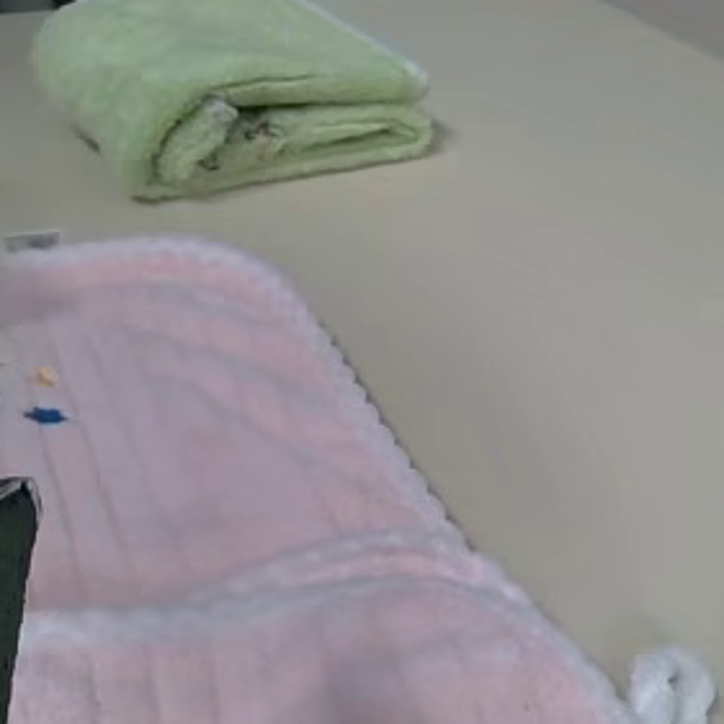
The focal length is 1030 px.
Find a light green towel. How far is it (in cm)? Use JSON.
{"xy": [212, 88], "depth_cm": 40.1}
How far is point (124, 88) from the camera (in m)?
0.409
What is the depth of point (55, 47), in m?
0.449
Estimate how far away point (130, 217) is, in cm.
41.4
